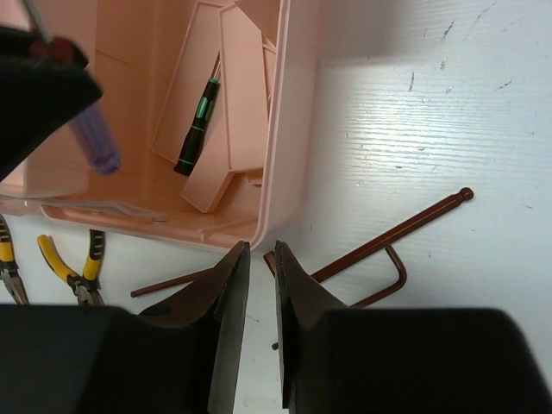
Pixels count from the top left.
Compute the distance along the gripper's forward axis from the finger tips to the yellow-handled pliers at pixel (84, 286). 10.5 cm
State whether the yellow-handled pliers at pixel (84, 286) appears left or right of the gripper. left
